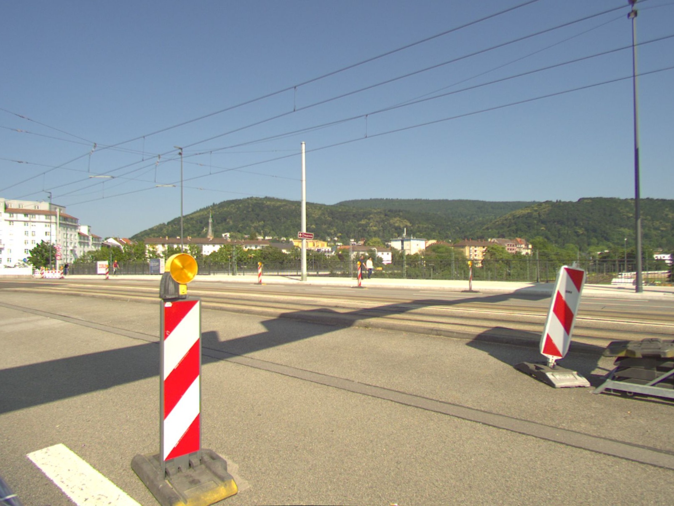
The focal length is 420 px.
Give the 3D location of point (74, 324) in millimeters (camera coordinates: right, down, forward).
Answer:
(-6039, 1608, 9277)

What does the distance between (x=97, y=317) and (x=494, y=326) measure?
9.30 m

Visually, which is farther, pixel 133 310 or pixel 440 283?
pixel 440 283

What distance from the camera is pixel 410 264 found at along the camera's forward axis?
29.8 meters

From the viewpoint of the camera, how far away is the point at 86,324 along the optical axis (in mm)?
9364

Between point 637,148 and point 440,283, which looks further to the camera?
point 440,283

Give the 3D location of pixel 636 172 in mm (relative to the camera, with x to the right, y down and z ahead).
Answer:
(12556, -3293, 18646)

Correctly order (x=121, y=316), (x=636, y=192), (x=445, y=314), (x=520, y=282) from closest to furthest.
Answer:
(x=445, y=314)
(x=121, y=316)
(x=636, y=192)
(x=520, y=282)

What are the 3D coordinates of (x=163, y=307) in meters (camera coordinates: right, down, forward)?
(-5.01, 1.53, 11.83)

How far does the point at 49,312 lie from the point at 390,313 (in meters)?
9.62

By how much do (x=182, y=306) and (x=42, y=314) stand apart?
3.95 metres

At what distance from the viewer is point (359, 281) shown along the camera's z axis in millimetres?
29345

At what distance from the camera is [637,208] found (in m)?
18.6

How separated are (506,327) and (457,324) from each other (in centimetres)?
87

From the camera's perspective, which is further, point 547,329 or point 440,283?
point 440,283

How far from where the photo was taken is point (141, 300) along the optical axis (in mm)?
13246

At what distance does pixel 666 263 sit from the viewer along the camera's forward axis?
21.6 metres

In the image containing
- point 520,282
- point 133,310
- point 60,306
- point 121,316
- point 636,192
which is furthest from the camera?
point 520,282

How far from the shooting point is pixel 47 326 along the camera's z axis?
29.5ft

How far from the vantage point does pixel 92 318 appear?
1013 centimetres

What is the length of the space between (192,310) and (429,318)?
240 inches

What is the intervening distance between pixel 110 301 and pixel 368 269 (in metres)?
19.7

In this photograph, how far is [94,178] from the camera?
61.1 ft
